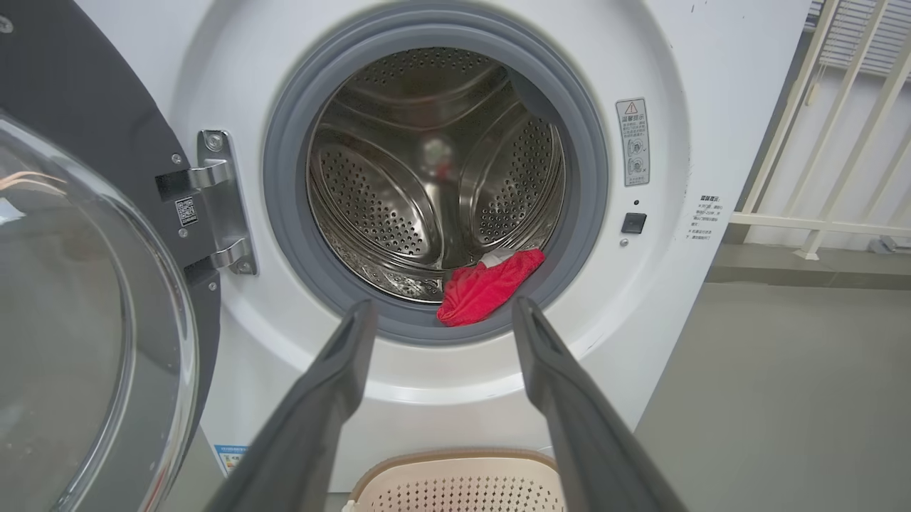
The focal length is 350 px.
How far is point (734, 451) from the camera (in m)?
0.675
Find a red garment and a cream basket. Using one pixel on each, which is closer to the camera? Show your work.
Red garment: at (488, 288), depth ≈ 43.9 cm
Cream basket: at (455, 483), depth ≈ 49.6 cm
Comparison: 43.9 < 49.6
Closer to the camera: red garment
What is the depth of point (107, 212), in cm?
16.8
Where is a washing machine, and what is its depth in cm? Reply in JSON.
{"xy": [670, 72], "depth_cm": 29.3}
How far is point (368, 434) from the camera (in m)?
0.466
